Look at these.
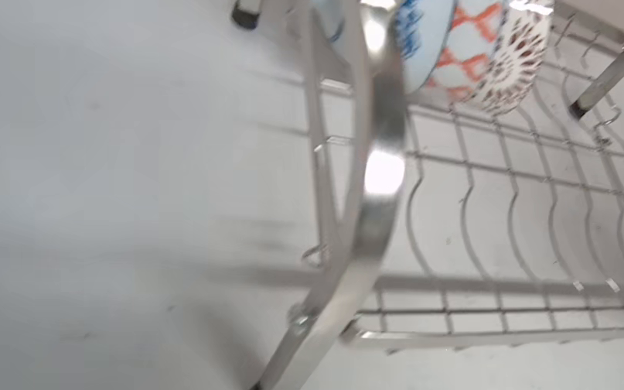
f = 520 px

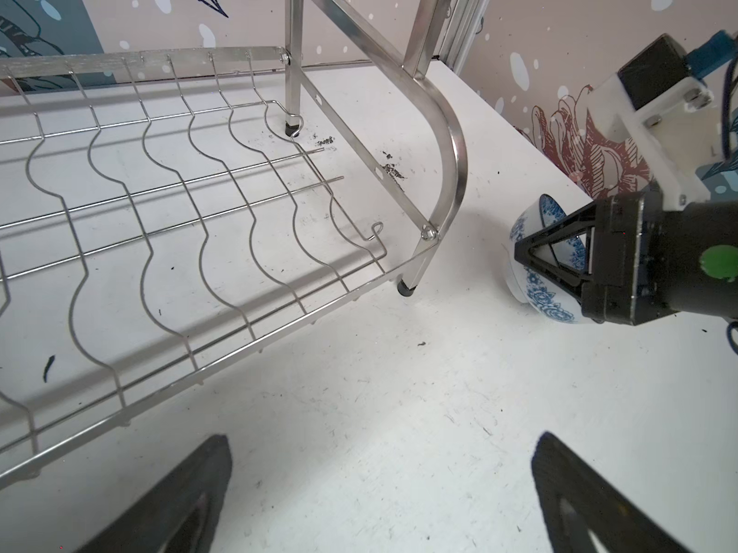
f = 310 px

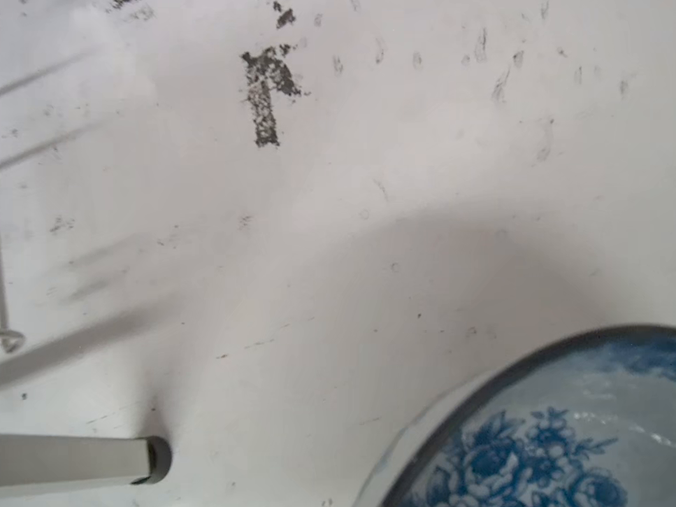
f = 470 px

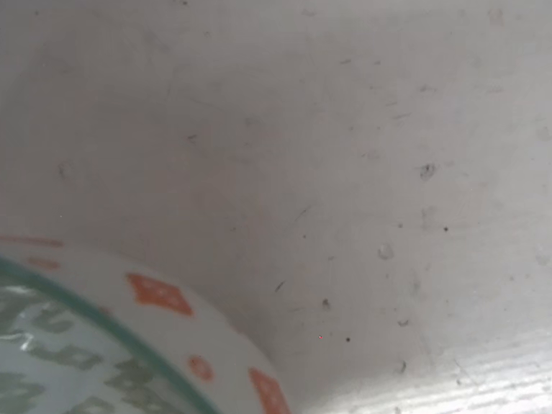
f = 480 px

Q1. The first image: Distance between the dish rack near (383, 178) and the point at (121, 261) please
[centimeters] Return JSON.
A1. {"estimate_cm": 15.4}

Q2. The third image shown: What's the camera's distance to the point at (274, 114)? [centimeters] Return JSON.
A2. {"estimate_cm": 20.7}

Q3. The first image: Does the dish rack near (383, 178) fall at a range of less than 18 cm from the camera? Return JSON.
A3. {"estimate": true}

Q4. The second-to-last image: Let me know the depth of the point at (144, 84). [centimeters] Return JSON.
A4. {"estimate_cm": 22.3}

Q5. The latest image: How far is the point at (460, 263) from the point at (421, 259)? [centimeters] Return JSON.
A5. {"estimate_cm": 1.0}

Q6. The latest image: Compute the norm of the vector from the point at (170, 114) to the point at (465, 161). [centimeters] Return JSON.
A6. {"estimate_cm": 7.2}

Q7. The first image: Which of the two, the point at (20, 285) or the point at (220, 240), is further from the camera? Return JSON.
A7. {"estimate": "point at (220, 240)"}

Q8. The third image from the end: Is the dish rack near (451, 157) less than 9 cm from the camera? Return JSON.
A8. {"estimate": false}

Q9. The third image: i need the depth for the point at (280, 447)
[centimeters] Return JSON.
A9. {"estimate_cm": 16.1}

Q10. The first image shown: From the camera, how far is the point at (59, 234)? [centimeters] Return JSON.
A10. {"estimate_cm": 25.5}

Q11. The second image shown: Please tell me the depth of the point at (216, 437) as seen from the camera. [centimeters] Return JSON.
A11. {"estimate_cm": 9.2}

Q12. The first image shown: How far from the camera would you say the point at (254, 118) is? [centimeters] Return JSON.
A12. {"estimate_cm": 32.5}

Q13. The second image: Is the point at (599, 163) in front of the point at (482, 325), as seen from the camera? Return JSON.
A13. {"estimate": false}

